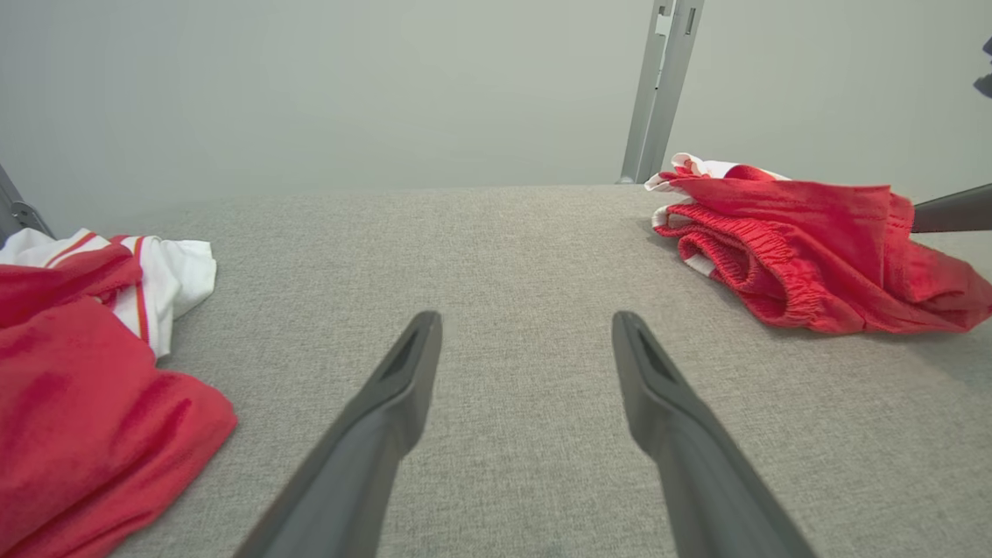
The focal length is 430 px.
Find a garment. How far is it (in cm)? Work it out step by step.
Position in the image: (803, 243)
Endpoints: (812, 329), (834, 186)
Size in the image = sqrt((834 - 812)**2 + (329 - 186)**2) = 145 px
Actual size ~ 8.3 cm
Distance from the camera = focal length * actual size / size in the image = 430 * 8.3 / 145 = 24.6 cm
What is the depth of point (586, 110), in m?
0.68
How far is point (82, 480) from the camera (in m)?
0.14
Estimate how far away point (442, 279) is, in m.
0.28
